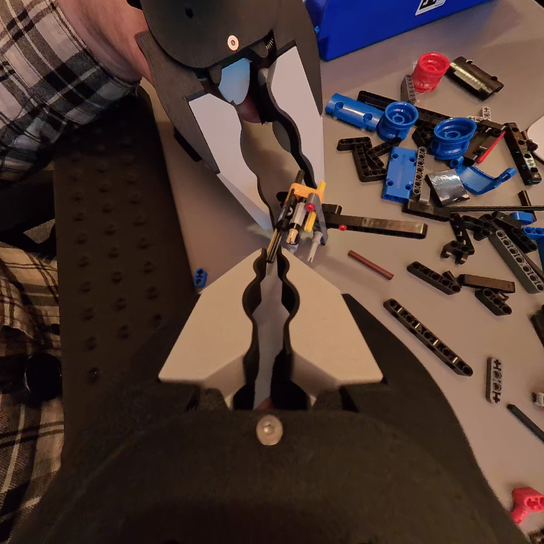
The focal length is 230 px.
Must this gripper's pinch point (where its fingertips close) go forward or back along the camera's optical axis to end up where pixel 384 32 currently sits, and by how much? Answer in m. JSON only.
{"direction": "forward", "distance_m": 0.116}

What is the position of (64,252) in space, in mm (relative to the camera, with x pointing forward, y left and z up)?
(183, 166, 15)

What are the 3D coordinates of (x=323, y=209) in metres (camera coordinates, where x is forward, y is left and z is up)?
(0.174, -0.040, 0.047)

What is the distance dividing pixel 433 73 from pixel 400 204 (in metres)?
0.149

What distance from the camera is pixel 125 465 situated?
1.74 inches

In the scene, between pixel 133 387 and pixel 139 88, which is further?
pixel 139 88

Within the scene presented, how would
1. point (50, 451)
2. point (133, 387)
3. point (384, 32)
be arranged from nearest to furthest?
1. point (133, 387)
2. point (50, 451)
3. point (384, 32)

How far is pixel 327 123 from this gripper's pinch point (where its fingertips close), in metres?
0.178

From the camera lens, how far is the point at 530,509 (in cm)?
13.4

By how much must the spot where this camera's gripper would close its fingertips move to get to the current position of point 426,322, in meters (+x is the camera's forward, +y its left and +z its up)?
(0.025, -0.120, -0.054)

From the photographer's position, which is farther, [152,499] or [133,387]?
[133,387]

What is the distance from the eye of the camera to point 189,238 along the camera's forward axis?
8.11 inches

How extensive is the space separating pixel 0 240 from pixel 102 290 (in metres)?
0.299

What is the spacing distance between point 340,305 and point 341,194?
6.20 inches

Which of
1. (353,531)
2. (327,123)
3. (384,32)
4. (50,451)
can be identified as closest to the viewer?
(353,531)

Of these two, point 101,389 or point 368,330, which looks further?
point 101,389

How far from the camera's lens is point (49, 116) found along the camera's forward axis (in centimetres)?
20.0

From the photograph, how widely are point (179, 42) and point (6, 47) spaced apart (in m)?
0.167

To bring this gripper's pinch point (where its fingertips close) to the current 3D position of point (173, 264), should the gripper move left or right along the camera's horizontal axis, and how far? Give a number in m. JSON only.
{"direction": "left", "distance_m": 0.079}

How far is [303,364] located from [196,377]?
0.031m

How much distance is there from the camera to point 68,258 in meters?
0.181

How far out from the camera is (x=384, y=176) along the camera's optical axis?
213mm

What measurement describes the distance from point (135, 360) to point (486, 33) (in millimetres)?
482

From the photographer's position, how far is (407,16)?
264mm

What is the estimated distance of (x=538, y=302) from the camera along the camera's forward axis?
7.02 inches

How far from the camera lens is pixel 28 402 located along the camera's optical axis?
0.454 ft

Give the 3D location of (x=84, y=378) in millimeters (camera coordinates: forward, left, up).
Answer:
(154, 126, -72)
